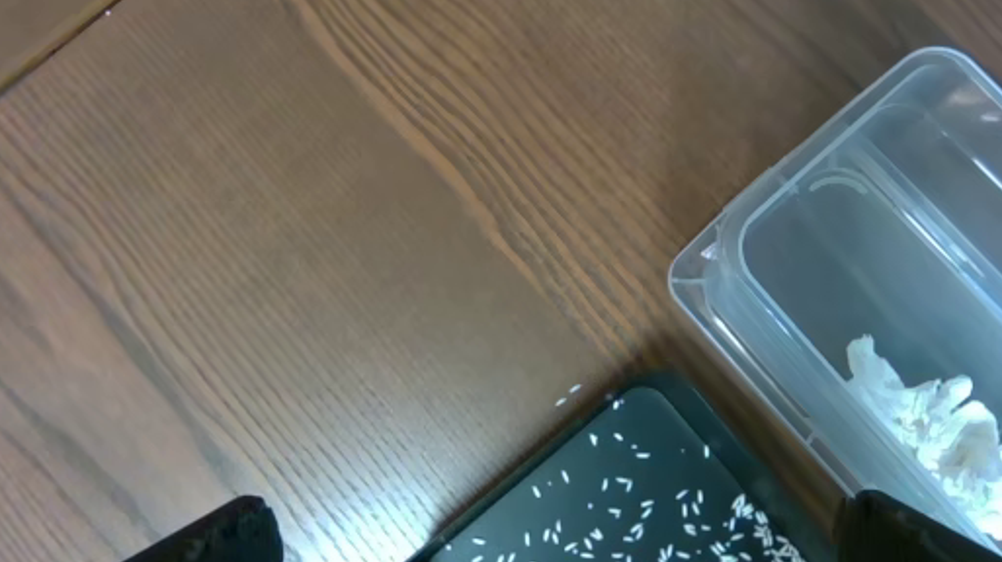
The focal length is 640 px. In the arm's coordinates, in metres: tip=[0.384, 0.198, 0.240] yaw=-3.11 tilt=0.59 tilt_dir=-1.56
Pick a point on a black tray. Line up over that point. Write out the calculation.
Black tray: at (651, 440)
Going straight down, the gripper lands at: (540, 425)
Offset right in the image ~ 0.059 m
Offset up in the image ~ -0.007 m
Image right, in the arm's axes = (cos(yaw), sin(yaw)) = (cos(-3.11), sin(-3.11)) = (-1.000, -0.032)
Image up, in the arm's axes = (-sin(yaw), cos(yaw)) = (0.032, -1.000)
Move = offset right * image right + offset up * image up = 0.059 * (-1.000, -0.032) + (-0.007) * (0.032, -1.000) = (-0.059, 0.005) m
Goal = tip + move = (0.384, 0.198) + (-0.059, 0.005) = (0.325, 0.203) m
Length of the move = sqrt((-0.059)**2 + 0.005**2) = 0.059 m
Lined up to begin with (within 0.02 m)? 0.059 >= 0.02, so no
